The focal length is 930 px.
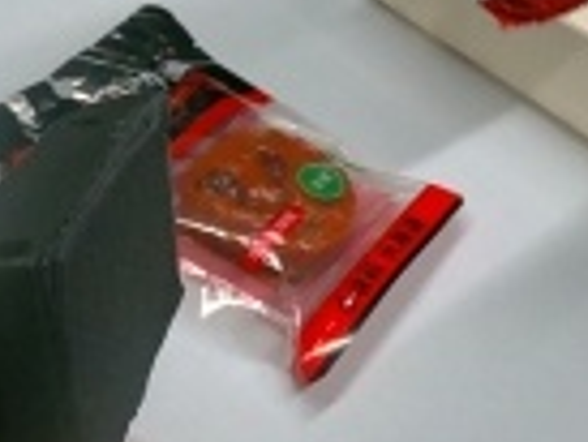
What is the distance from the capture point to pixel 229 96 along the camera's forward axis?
14.59 inches

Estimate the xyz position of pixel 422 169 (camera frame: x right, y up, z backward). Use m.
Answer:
(0.053, 0.021, -0.375)

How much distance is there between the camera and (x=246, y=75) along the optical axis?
1.317ft

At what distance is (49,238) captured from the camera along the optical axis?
7.8 cm

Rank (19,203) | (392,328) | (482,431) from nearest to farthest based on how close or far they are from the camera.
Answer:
(19,203), (482,431), (392,328)

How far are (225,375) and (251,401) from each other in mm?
12

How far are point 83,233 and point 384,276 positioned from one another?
0.237m

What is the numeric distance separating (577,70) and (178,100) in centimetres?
16.4

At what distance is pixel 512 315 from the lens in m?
0.326

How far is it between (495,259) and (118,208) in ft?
0.890

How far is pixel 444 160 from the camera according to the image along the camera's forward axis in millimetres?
381

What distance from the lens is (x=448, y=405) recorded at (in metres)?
0.296

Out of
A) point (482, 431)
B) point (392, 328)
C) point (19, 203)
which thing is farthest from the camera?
point (392, 328)

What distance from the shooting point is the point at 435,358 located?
308 millimetres

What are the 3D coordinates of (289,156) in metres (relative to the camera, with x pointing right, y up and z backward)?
(-0.001, 0.023, -0.338)

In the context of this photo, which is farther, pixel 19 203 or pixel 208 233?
pixel 208 233

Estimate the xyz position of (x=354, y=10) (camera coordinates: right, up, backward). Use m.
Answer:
(0.030, 0.102, -0.449)

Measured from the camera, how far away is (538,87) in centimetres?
40.1

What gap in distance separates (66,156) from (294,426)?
7.95 inches

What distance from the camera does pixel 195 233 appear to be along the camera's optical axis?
30.9 centimetres

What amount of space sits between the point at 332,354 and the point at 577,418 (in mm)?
85
